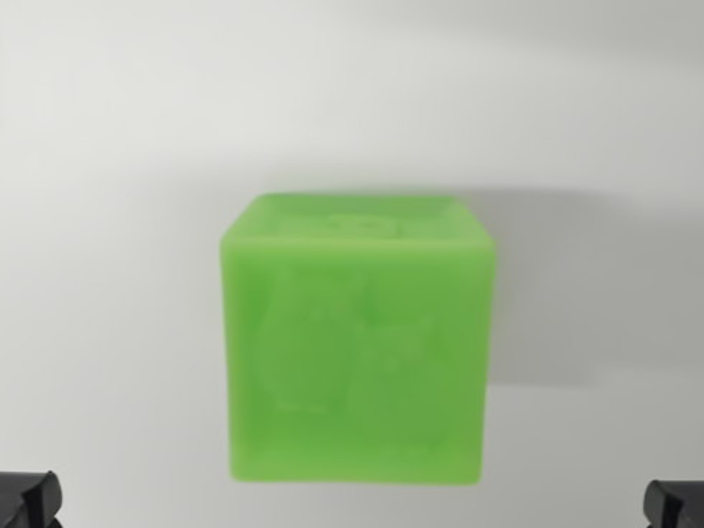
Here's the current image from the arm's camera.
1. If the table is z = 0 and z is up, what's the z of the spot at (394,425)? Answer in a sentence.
It's 5.0 cm up.
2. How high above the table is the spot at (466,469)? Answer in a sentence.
It's 5.1 cm up.
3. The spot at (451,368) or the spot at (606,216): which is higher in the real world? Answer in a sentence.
It's the spot at (451,368).
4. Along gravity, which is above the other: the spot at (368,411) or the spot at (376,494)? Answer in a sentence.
It's the spot at (368,411).
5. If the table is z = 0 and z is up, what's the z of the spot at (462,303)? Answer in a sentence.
It's 5.1 cm up.
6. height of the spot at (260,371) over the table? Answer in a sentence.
It's 5.0 cm up.
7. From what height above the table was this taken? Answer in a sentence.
It's 19.1 cm up.
